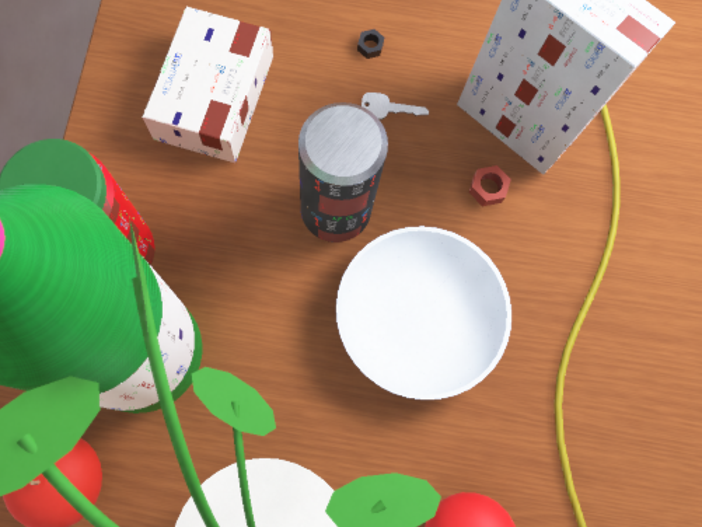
(1) Depth of the box at <209, 84> from the viewer? Round it.
Solution: 55 cm
(2) What's the 3D distance the box at <209, 84> to pixel <133, 129>? Round it.
Solution: 8 cm
(3) Compared with pixel <46, 157>, is the nut at <370, 37> closer to the camera? (yes/no)
Solution: No
(4) How far is the bowl at <423, 313> from me, looking through this camera? Round it.
Solution: 56 cm
(5) In this image, which is closer: pixel <348, 205> or pixel <254, 108>?
Solution: Pixel <348, 205>
(6) Camera-to-pixel <133, 129> range? Round it.
Solution: 58 cm
(7) Which of pixel <44, 492> and pixel <541, 352> is the camera farther from?
Solution: Pixel <541, 352>
(8) Where along the depth axis is pixel <338, 224>, counting from the camera? Round it.
Solution: 52 cm
